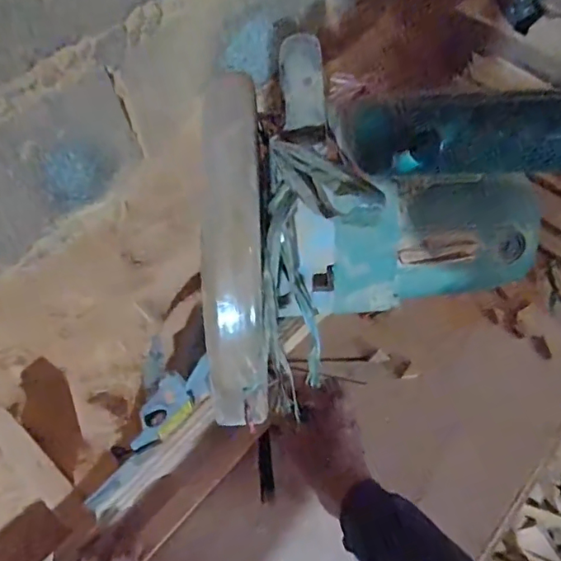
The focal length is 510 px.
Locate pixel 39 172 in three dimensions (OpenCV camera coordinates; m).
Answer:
(-0.303, -0.136, 0.641)

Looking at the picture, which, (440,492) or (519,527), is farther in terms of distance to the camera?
(519,527)

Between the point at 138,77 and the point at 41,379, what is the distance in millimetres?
411

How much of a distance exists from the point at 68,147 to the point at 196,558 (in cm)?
50.5

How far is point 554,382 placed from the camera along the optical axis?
586 millimetres

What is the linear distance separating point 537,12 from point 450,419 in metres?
0.62

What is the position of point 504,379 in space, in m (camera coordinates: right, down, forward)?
(0.260, 0.115, 0.594)

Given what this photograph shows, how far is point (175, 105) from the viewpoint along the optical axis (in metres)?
0.72

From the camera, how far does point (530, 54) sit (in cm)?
74.8

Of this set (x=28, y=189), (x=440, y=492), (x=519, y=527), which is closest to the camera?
(x=440, y=492)

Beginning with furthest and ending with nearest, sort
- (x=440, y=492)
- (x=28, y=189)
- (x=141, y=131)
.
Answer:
1. (x=141, y=131)
2. (x=28, y=189)
3. (x=440, y=492)

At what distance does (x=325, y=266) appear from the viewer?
13.97 inches

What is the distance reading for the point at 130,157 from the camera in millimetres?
736

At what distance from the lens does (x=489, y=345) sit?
61.0 centimetres

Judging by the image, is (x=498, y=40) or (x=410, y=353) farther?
(x=498, y=40)

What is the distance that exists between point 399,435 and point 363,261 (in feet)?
1.03

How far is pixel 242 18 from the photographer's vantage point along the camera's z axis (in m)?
0.74

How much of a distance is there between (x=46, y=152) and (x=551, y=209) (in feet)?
2.10

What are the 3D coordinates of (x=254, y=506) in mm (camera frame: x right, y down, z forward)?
(-26, 228, 517)

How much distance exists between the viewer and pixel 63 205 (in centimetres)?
71.1

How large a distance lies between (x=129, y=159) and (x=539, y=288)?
577 millimetres

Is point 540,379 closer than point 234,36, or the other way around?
point 540,379

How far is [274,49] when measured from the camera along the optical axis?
0.81 meters
